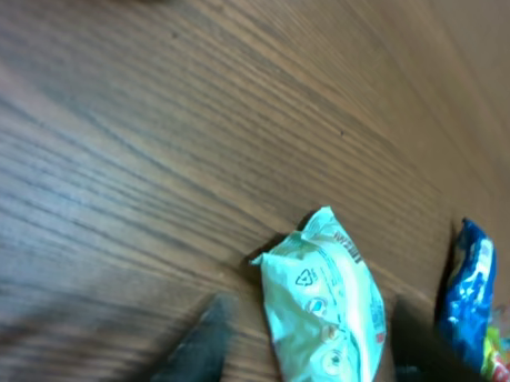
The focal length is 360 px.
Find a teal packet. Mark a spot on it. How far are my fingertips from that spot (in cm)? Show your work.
Where the fingertips would meet: at (306, 312), depth ≈ 9.5 cm
Teal packet: at (323, 303), depth ≈ 19.1 cm
Ahead = object depth - fingertip depth = 19.1 - 9.5 = 9.6 cm
Right of the fingertips ≈ 0.9 cm
Down from the fingertips ≈ 3.0 cm
Distance = sqrt(ahead^2 + right^2 + down^2) = sqrt(9.6^2 + 0.9^2 + 3.0^2) = 10.1 cm
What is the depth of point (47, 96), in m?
0.147
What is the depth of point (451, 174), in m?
0.446
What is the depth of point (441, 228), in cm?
39.9
